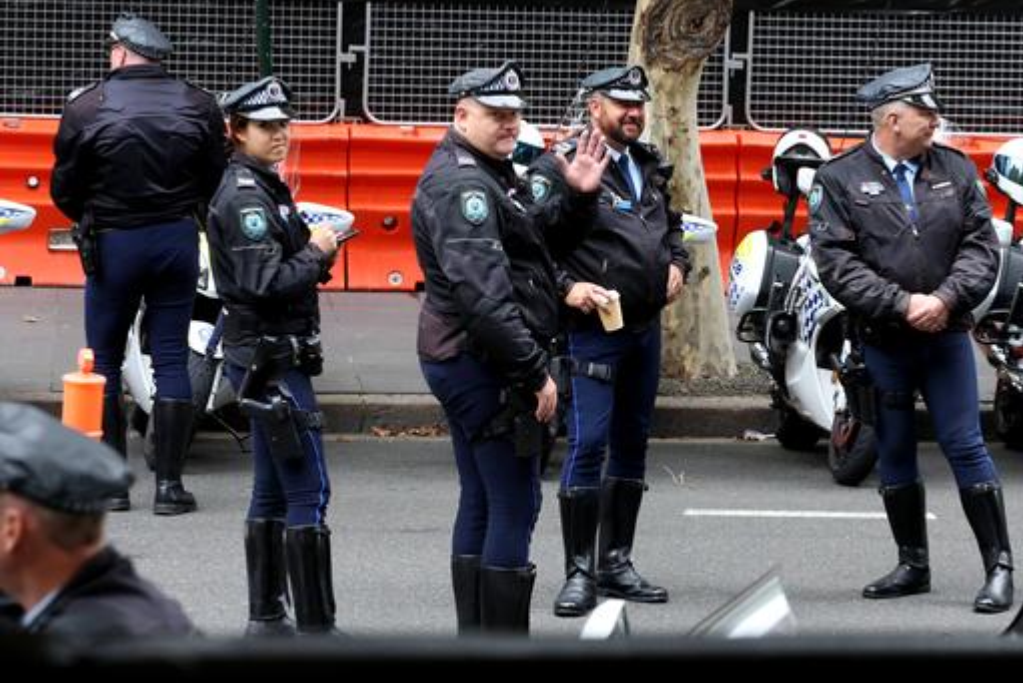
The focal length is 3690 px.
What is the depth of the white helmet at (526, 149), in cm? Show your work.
Edges: (534, 124), (521, 177)
Physical size ≈ 24.7 cm
Size in pixels = √((534 - 521)² + (177 - 124)²) = 55 px
Distance = focal length × physical size / size in pixels = 3690 × 24.7 / 55 = 1657.1 cm
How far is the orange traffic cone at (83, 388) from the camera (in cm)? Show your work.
Edges: (85, 347), (82, 433)
Physical size ≈ 28.4 cm
Size in pixels = √((85 - 82)² + (433 - 347)²) = 86 px
Distance = focal length × physical size / size in pixels = 3690 × 28.4 / 86 = 1218.6 cm
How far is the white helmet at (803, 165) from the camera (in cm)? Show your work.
Edges: (800, 127), (800, 195)
Physical size ≈ 32.2 cm
Size in pixels = 195 - 127 = 68 px
Distance = focal length × physical size / size in pixels = 3690 × 32.2 / 68 = 1747.3 cm
